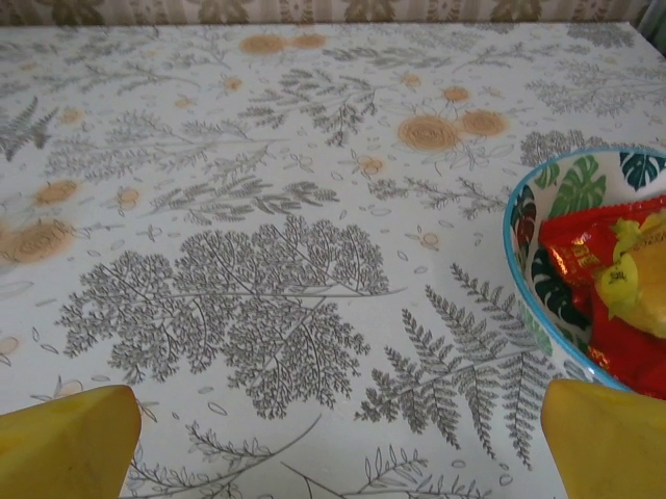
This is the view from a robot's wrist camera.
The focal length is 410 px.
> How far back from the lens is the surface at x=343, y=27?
0.378 m
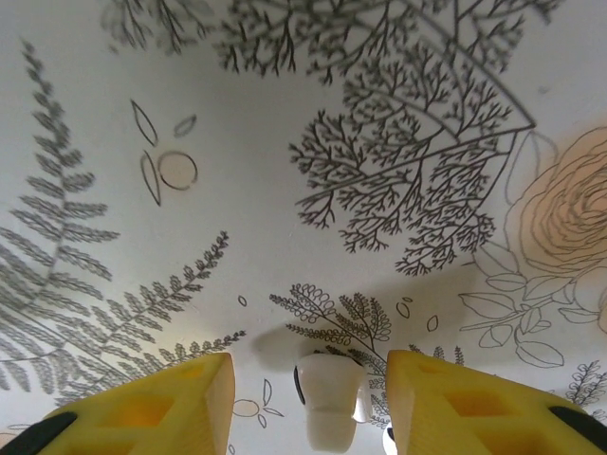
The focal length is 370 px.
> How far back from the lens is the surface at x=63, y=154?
0.064 m
